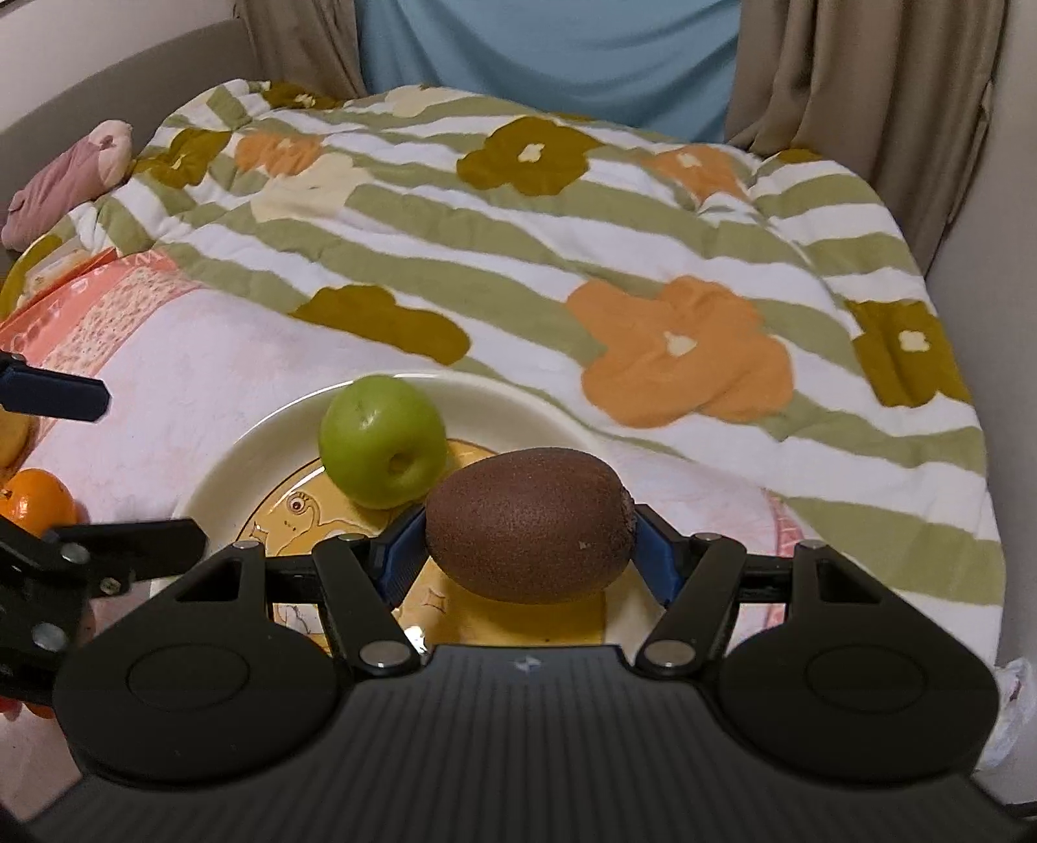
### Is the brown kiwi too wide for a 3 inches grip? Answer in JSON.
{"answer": false}

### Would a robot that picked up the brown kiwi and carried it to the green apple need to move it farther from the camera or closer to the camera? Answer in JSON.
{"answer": "farther"}

